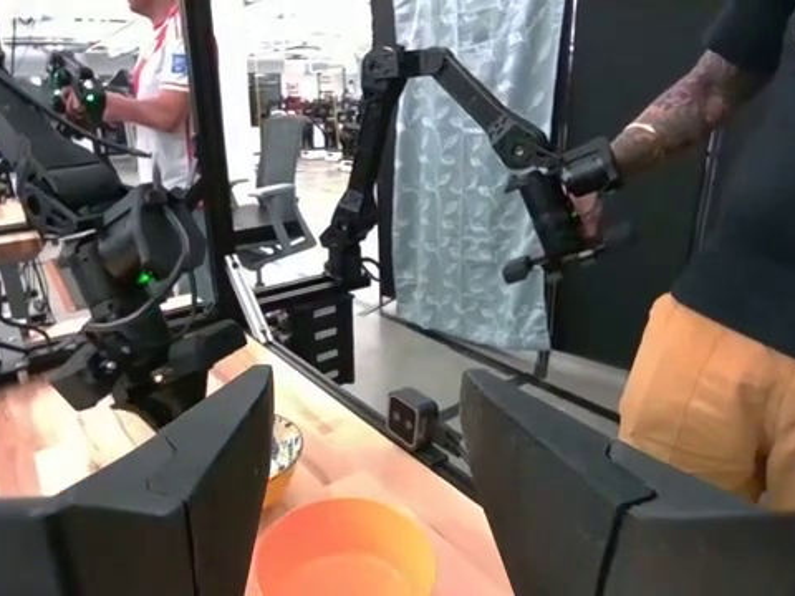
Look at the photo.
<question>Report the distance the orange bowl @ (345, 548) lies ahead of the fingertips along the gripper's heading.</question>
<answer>8.3 in</answer>
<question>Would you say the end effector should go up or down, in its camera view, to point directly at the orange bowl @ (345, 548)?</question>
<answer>Down</answer>
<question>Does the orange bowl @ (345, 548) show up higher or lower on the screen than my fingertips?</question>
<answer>Lower</answer>
